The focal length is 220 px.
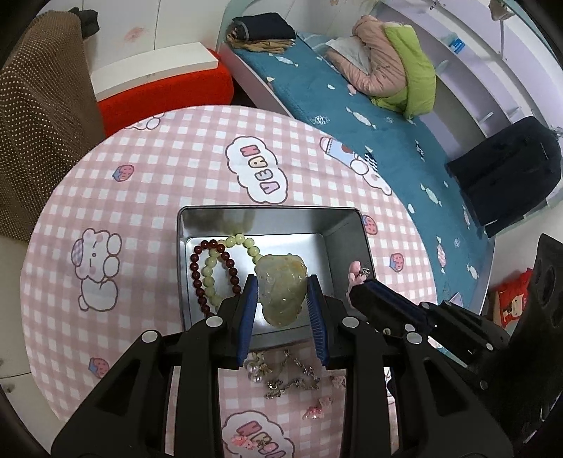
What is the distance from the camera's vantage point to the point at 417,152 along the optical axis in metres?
0.982

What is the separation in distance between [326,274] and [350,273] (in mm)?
51

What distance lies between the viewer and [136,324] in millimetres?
144

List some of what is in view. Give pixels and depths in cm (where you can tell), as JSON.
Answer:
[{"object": "pink checked cloth", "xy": [141, 183], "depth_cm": 18.8}, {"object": "dark red bead bracelet", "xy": [197, 278]}, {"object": "pale green bead bracelet", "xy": [211, 268]}, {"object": "brown dotted cover", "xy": [32, 116]}, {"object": "open metal tin", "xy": [343, 240], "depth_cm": 20.1}, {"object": "pale green jade pendant", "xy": [282, 287], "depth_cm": 12.2}]

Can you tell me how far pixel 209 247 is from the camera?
18.3 centimetres

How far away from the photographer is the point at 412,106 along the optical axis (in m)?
0.950

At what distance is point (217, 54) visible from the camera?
2.981ft

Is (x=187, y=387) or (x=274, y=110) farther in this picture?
(x=274, y=110)

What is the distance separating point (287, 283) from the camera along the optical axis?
12.2cm

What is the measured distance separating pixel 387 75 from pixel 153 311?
1.303 metres

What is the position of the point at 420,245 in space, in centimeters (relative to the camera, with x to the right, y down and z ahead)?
(22.1, 3.0, 29.4)

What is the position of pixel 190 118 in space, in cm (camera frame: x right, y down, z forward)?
(-11.7, -13.8, 23.5)

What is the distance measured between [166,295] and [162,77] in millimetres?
982

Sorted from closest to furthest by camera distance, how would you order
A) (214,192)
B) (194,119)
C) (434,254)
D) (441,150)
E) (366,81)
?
(214,192), (194,119), (434,254), (366,81), (441,150)

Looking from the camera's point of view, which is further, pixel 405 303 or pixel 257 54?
pixel 257 54

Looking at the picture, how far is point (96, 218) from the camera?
0.521ft

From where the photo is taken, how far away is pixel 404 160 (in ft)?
2.897

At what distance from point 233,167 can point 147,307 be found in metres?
0.170
